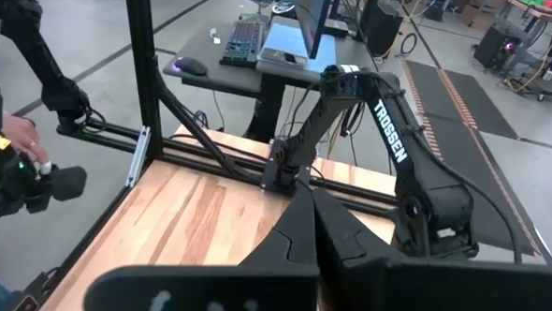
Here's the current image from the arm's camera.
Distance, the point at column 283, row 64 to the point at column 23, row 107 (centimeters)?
230.4cm
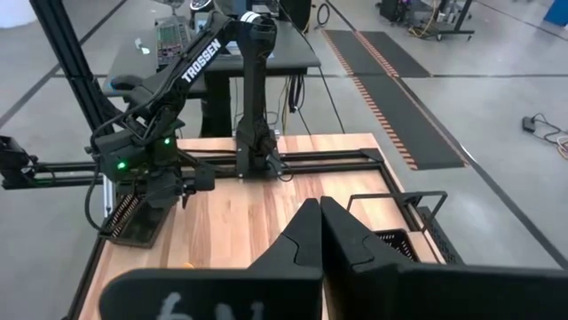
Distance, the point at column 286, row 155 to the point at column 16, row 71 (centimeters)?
366.8cm
